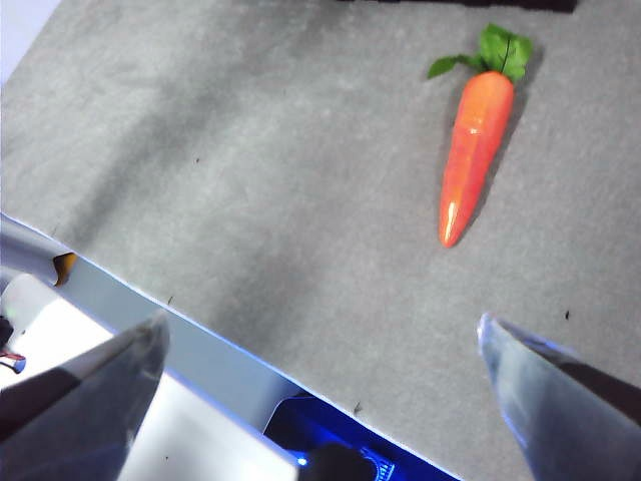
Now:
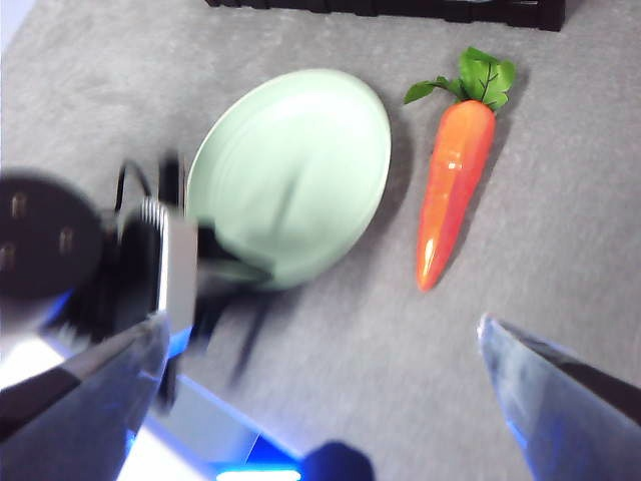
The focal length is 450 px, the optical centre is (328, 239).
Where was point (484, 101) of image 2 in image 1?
[503, 73]
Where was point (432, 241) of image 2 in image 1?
[454, 201]
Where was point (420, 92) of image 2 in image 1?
[442, 68]
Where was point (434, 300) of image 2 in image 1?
[456, 255]
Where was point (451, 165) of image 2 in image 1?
[473, 131]
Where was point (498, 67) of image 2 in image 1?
[516, 42]
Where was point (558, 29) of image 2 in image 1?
[571, 11]
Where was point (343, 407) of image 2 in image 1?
[370, 355]
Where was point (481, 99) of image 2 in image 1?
[501, 71]
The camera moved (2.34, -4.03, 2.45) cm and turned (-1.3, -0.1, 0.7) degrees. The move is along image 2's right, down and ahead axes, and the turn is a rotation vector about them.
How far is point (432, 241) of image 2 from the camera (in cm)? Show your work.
Same point in image 1: (454, 201)
Lens distortion: small
Corrected for the turn = (454, 201) rotated by (1.3, 0.1, -0.7) degrees = (455, 189)
Shift in y = 189 - 241 = -52 px
Pixels from centre = 189 - 239 = -50 px
Depth = (focal length × move down - pixels from centre × move ahead) / shift = (450 × (-4.03) - (-50) × 2.45) / (-52) = (-1813.5 - (-122.5)) / (-52) = -1691 / (-52) = 32.5 cm
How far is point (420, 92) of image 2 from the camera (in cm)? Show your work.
Same point in image 1: (442, 68)
Lens distortion: small
Corrected for the turn = (442, 68) rotated by (1.3, 0.1, -0.7) degrees = (442, 55)
Shift in y = 55 - 92 = -37 px
Pixels from centre = 55 - 239 = -184 px
Depth = (focal length × move down - pixels from centre × move ahead) / shift = (450 × (-4.03) - (-184) × 2.45) / (-37) = (-1813.5 - (-450.8)) / (-37) = -1362.7 / (-37) = 36.8 cm
